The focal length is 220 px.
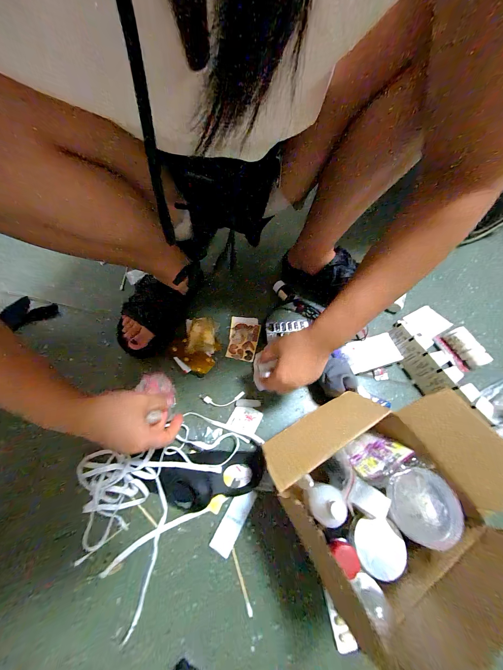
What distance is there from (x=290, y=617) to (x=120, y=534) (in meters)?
0.264

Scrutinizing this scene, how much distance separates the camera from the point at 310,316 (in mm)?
498

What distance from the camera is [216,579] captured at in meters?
0.314

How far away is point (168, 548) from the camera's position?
12.81 inches

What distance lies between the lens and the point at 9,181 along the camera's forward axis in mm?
184

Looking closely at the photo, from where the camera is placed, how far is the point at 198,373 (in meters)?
0.436

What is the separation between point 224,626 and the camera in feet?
0.968

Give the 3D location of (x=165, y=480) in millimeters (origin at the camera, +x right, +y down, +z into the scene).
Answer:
(-136, 230, 351)

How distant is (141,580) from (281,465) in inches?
10.08

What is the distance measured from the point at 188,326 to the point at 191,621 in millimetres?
440

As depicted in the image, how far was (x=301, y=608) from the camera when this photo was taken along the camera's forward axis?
0.979 ft

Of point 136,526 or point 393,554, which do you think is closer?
point 393,554

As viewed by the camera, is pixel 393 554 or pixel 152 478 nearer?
pixel 393 554

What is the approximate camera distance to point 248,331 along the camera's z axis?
1.571 feet

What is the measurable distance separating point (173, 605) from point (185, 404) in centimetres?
26.5

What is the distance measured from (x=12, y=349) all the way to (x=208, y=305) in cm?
39.4

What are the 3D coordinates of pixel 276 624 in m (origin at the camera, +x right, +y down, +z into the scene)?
(0.034, 0.385, 0.295)

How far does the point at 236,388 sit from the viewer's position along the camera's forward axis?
1.406 feet

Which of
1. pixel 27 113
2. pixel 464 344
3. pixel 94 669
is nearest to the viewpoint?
pixel 27 113

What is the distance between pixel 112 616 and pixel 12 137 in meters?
0.545

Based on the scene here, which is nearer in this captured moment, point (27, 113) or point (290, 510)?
point (27, 113)

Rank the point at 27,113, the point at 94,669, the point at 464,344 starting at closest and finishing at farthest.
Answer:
1. the point at 27,113
2. the point at 94,669
3. the point at 464,344

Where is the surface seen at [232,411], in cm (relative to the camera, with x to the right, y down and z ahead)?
(-3.6, 14.2, 41.1)
